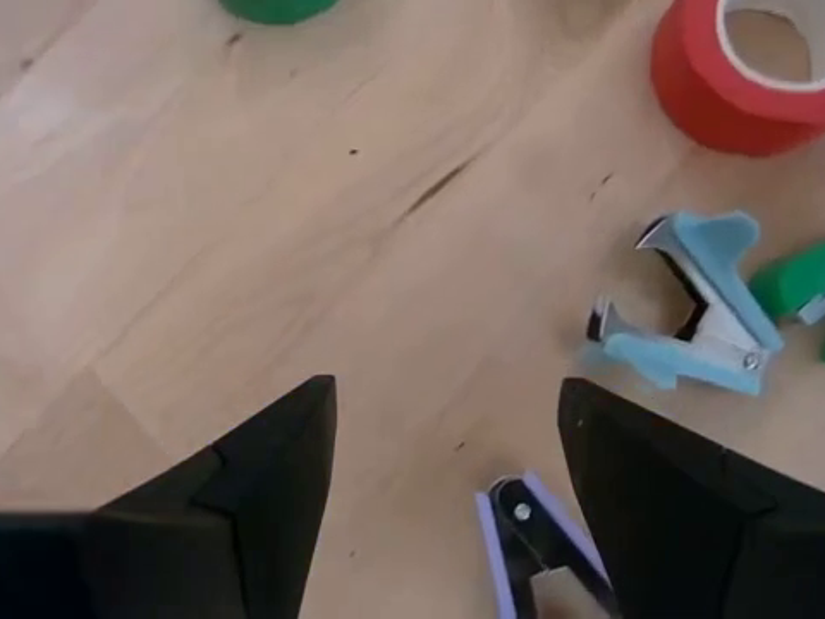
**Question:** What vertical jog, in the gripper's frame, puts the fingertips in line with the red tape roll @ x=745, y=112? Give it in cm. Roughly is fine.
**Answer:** 5cm up

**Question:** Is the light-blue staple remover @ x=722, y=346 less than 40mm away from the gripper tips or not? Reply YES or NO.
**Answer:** NO

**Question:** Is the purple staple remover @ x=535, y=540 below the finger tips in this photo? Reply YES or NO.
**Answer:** YES

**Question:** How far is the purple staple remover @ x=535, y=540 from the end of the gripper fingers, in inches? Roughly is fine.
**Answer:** 3in

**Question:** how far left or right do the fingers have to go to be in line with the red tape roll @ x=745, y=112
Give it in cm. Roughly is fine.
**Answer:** 8cm right

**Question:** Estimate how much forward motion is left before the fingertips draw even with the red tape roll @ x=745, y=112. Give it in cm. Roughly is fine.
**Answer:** 7cm

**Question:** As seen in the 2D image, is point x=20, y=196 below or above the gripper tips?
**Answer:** above

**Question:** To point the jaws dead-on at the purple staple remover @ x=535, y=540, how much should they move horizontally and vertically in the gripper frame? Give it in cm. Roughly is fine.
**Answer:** 3cm right, 7cm down

